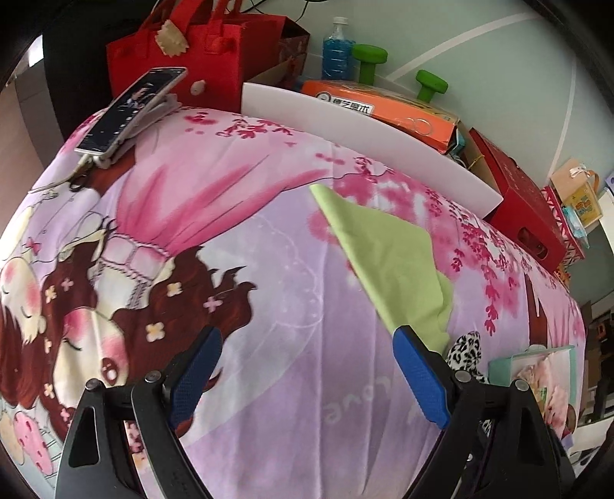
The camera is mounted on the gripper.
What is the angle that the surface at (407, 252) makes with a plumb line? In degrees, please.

88°

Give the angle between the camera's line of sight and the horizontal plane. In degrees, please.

57°

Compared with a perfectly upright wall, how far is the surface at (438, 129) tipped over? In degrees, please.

38°

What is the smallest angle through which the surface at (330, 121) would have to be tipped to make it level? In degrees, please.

79°

